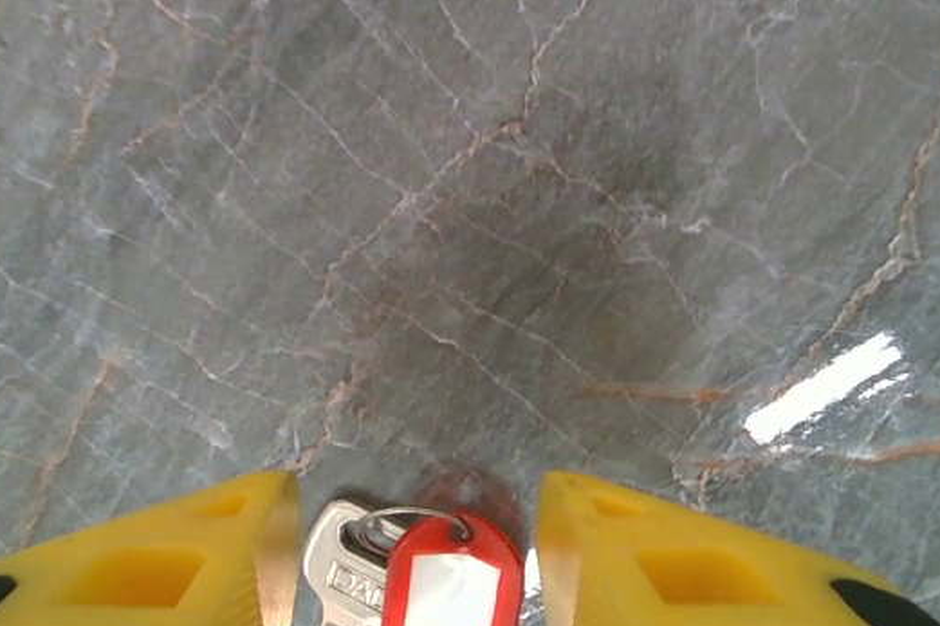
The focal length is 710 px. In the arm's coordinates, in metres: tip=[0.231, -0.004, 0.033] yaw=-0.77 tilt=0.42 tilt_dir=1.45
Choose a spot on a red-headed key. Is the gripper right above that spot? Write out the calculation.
Red-headed key: at (451, 612)
Where the gripper would land: (455, 436)
Gap right in the picture ≈ 0.001 m
Gap up in the picture ≈ -0.025 m
Picture right, in the arm's axes = (cos(yaw), sin(yaw)) = (cos(-0.77), sin(-0.77)) = (0.718, -0.696)
Picture up, in the arm's axes = (-sin(yaw), cos(yaw)) = (0.696, 0.718)
Move = gap right * picture right + gap up * picture up = 0.001 * (0.718, -0.696) + (-0.025) * (0.696, 0.718) = (-0.017, -0.019) m
Target = tip + move = (0.231, -0.004) + (-0.017, -0.019) = (0.214, -0.023) m
Distance to move = sqrt((-0.017)^2 + (-0.019)^2) = 0.025 m
Lined up (within 0.02 m)? 0.025 >= 0.02, so no
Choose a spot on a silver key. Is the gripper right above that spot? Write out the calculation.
Silver key: at (347, 578)
Where the gripper would land: (455, 436)
Gap right in the picture ≈ -0.018 m
Gap up in the picture ≈ -0.027 m
Picture right, in the arm's axes = (cos(yaw), sin(yaw)) = (cos(-0.77), sin(-0.77)) = (0.718, -0.696)
Picture up, in the arm's axes = (-sin(yaw), cos(yaw)) = (0.696, 0.718)
Move = gap right * picture right + gap up * picture up = -0.018 * (0.718, -0.696) + (-0.027) * (0.696, 0.718) = (-0.032, -0.007) m
Target = tip + move = (0.231, -0.004) + (-0.032, -0.007) = (0.199, -0.011) m
Distance to move = sqrt((-0.032)^2 + (-0.007)^2) = 0.033 m
Lined up (within 0.02 m)? 0.033 >= 0.02, so no
